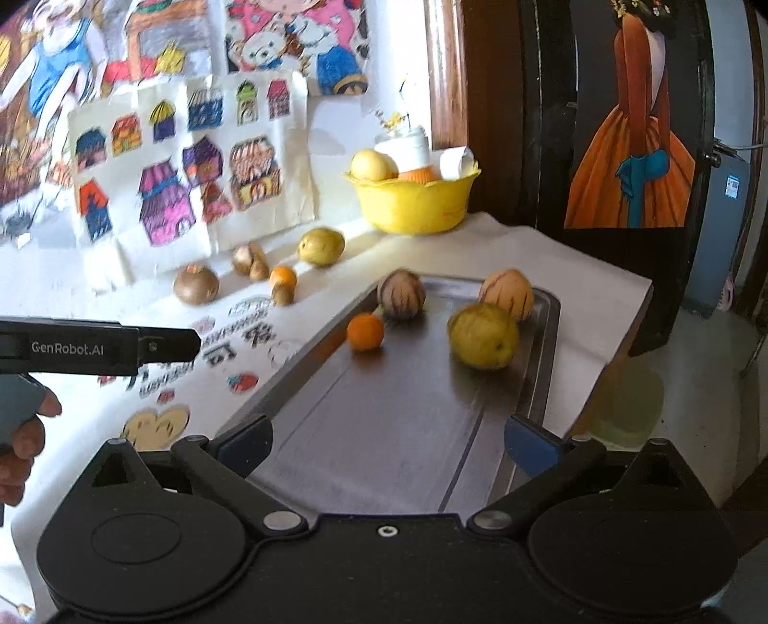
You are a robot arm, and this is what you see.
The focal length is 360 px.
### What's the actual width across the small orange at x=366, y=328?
~0.032 meters

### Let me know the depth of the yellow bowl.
~0.482 meters

